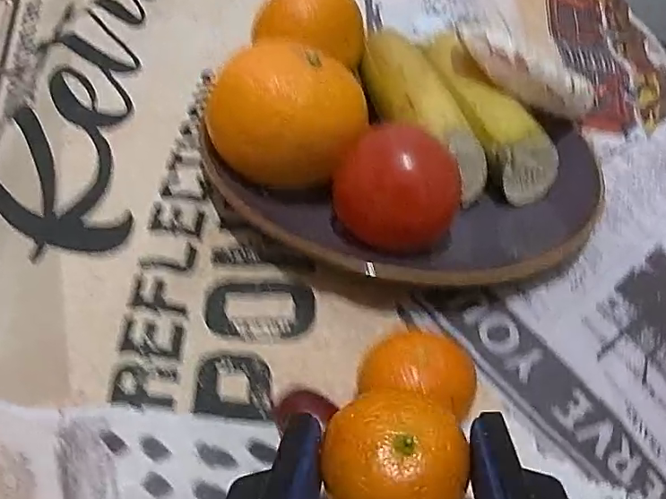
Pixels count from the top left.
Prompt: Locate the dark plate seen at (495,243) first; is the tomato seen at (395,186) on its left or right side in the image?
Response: Left

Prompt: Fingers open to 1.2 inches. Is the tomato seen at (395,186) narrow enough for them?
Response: No

